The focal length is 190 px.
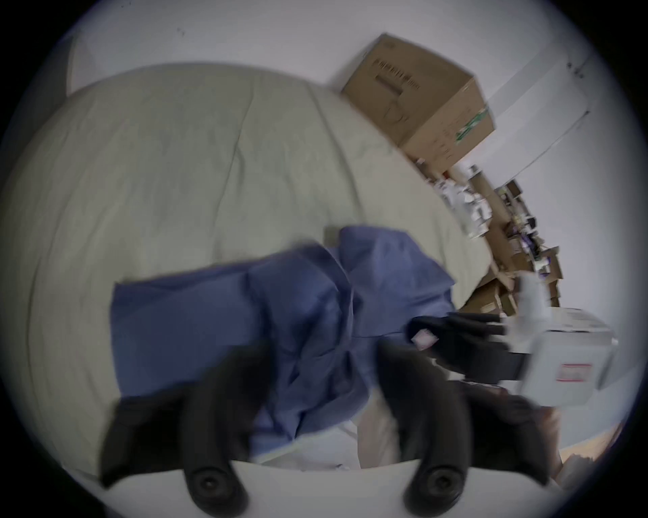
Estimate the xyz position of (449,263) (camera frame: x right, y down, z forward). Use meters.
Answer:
(0.310, 0.009, 0.412)

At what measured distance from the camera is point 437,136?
63.2 centimetres

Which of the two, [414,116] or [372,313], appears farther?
[414,116]

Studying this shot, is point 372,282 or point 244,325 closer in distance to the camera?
point 244,325

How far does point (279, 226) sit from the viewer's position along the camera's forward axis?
0.700ft

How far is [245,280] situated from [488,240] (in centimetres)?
172.8

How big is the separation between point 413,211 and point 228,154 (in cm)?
40.2

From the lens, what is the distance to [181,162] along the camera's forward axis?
18.0cm

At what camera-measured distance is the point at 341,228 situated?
0.261 metres

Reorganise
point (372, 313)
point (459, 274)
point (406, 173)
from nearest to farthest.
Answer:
point (372, 313) < point (459, 274) < point (406, 173)

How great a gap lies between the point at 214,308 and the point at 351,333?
4.74 inches

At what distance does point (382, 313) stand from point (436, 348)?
0.065m

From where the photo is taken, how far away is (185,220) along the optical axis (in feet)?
0.525

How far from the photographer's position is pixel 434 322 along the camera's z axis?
15.4cm

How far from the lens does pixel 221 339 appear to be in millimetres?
133

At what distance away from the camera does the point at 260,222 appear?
0.203 metres

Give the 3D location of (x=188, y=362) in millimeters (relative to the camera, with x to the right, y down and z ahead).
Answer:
(-106, 80, 111)

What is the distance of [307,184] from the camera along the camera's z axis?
0.881 feet

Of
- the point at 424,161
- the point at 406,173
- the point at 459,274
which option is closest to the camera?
the point at 459,274

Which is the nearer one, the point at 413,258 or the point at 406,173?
the point at 413,258

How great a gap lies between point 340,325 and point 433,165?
3.502 feet

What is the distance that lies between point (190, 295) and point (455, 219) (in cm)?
81.1

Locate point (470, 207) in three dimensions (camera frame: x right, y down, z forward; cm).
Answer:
(60.1, -21.8, 62.4)
